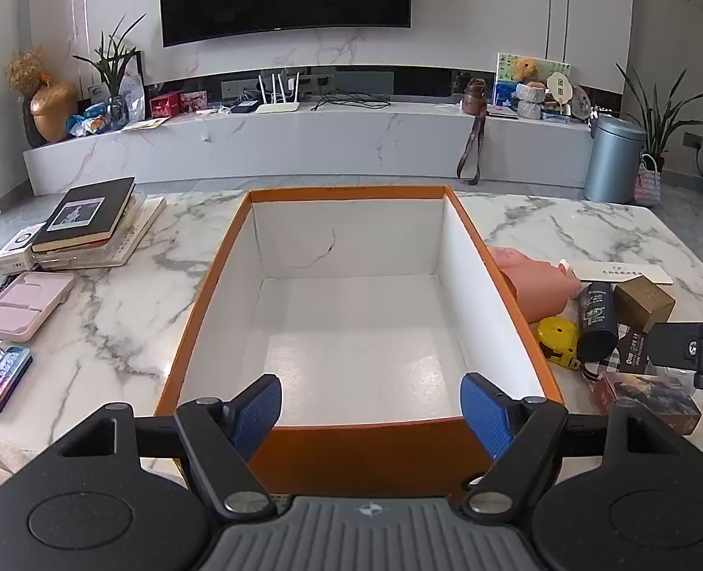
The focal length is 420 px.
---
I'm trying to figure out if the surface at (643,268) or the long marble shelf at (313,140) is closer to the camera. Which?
surface at (643,268)
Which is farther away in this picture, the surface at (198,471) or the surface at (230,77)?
surface at (230,77)
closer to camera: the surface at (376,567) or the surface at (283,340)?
surface at (376,567)
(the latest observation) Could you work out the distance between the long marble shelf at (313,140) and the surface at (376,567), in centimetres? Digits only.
182.7
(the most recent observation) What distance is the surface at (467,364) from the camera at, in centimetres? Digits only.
34.3
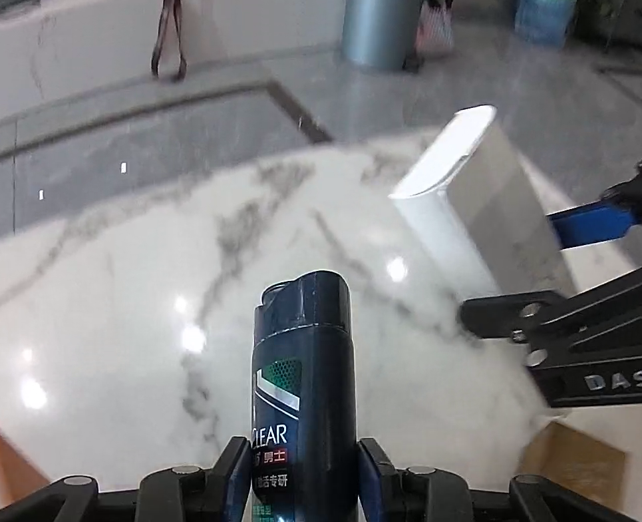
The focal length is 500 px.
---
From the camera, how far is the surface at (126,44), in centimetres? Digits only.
132.6
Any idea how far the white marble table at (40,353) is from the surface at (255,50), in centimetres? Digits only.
147.5
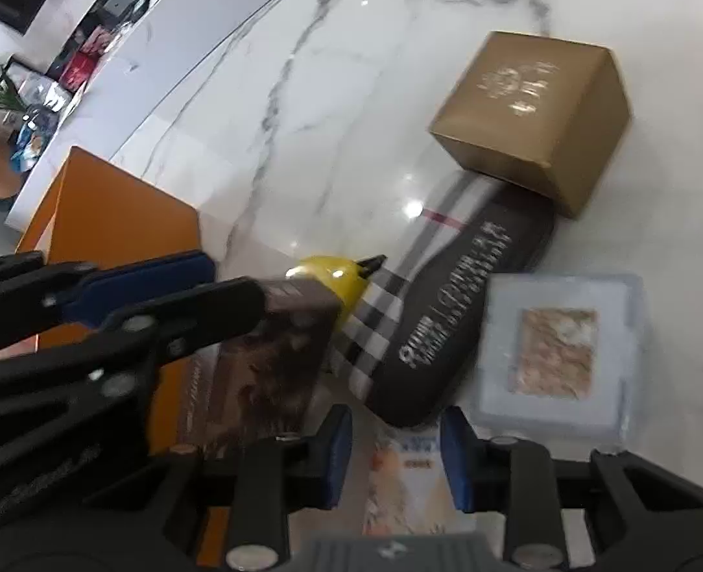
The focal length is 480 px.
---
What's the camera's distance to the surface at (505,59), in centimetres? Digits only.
17.4
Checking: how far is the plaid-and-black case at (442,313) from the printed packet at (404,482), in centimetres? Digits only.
6.5
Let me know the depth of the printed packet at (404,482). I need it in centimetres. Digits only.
16.9
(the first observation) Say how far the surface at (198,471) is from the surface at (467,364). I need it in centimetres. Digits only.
30.4
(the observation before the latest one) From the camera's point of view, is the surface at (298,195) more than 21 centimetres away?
Yes.
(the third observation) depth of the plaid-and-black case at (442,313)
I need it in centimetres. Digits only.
17.7
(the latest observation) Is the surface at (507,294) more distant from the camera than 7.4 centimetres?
Yes.
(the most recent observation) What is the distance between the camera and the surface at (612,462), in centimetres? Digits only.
7.6
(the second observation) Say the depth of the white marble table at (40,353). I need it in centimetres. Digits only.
28.8
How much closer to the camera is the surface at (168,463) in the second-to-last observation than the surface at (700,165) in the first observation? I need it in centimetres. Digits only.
182.0
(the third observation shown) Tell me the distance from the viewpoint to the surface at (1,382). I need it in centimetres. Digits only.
8.1
